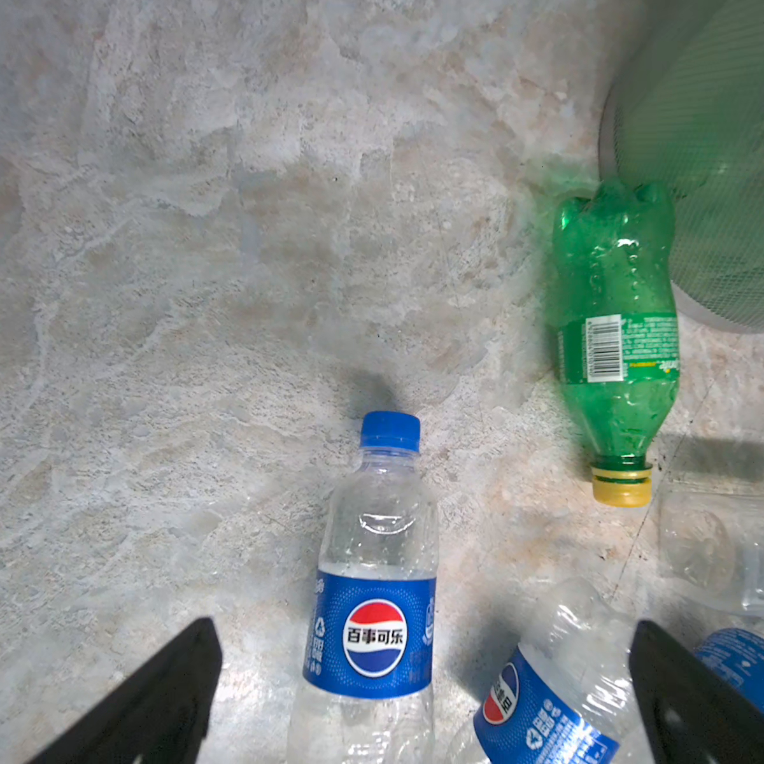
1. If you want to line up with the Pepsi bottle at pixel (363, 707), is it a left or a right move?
left
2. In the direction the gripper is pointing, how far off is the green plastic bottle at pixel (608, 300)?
15.3 centimeters
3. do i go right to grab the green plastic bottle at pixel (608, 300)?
yes
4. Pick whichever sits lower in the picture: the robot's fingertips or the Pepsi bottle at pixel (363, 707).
the Pepsi bottle at pixel (363, 707)
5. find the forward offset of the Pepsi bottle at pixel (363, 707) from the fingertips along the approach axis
4.0 centimeters
